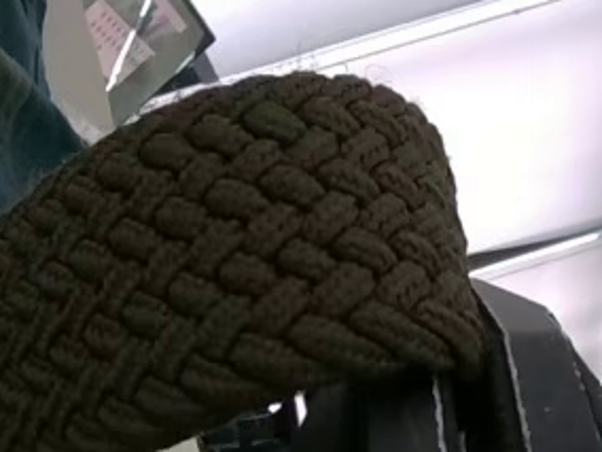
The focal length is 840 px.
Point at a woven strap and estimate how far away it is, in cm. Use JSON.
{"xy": [255, 245], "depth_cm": 7.3}
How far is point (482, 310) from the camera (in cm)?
8.4
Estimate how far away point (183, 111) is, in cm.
7.9
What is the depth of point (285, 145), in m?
0.078
